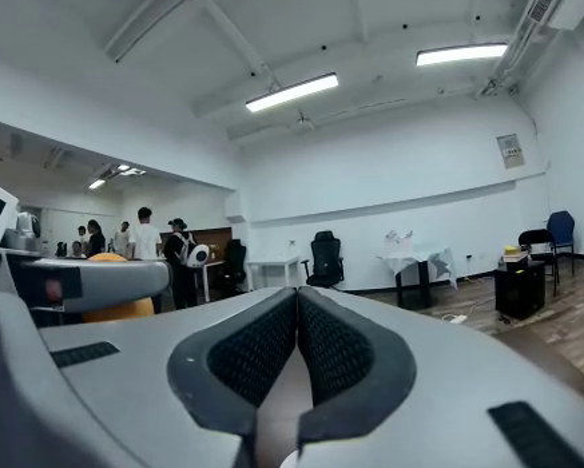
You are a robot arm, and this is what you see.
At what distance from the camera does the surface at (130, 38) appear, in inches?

53.7 inches

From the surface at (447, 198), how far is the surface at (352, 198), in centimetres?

169.4 centimetres

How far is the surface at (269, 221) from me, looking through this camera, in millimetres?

4304 millimetres

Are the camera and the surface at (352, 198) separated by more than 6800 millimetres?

no

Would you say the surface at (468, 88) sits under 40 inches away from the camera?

no

